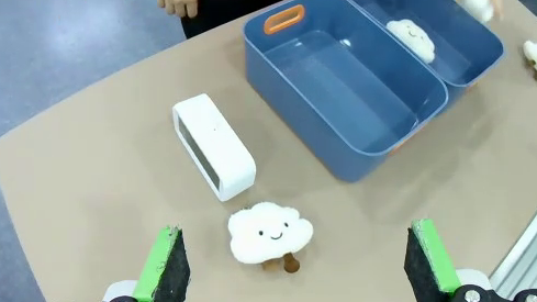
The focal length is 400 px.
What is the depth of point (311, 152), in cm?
57.1
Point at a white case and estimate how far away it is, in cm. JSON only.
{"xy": [223, 159], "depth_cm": 46.5}
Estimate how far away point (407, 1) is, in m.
0.768
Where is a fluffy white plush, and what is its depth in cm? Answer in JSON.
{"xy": [269, 231], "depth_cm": 45.1}
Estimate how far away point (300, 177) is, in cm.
54.7
